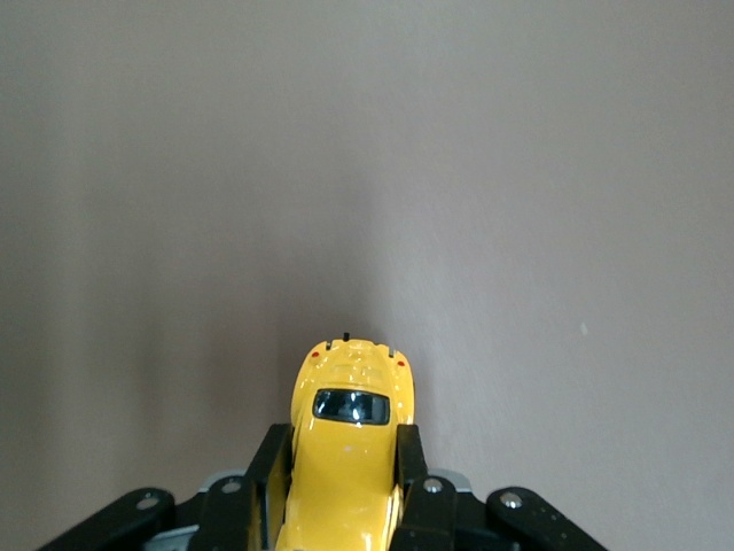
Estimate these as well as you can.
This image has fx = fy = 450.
How far do you reckon the car at (346,441) is from pixel (189,271)? Give it in m.

0.112 m.

Estimate depth: the car at (346,441). Give it in m.

0.143 m.

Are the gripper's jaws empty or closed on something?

The jaws are closed on a yellow toy car.

Give the 3D distance separating pixel (502,287) and pixel (405,165). Give it in m.

0.073 m.

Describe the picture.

A black gripper holds a small yellow toy car between its fingers above a plain grey surface.

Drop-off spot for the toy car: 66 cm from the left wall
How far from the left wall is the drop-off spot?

66 cm

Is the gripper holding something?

Yes, the gripper is holding a yellow toy car.

